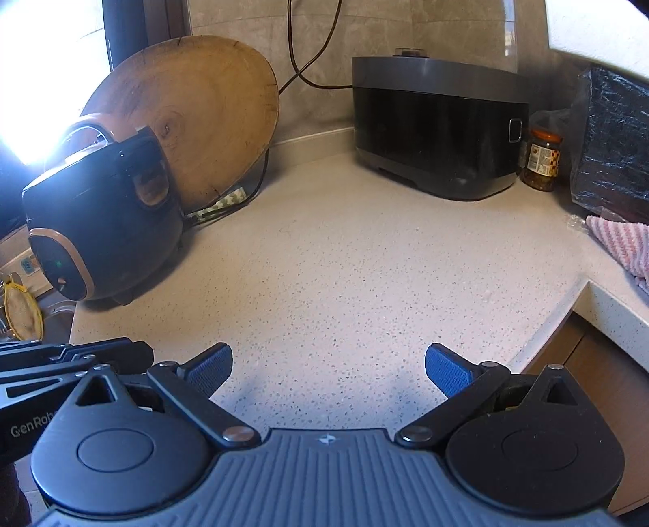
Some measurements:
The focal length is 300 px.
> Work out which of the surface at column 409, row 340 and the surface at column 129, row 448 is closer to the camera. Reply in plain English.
The surface at column 129, row 448, by the look of it.
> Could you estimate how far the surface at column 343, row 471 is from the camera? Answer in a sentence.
The camera is 4.5 cm from the surface at column 343, row 471.
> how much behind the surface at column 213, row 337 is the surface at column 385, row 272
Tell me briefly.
5.4 cm farther.
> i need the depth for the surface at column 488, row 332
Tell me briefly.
Maybe 24.6 cm.
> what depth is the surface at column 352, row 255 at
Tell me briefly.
Close to 36.0 cm.
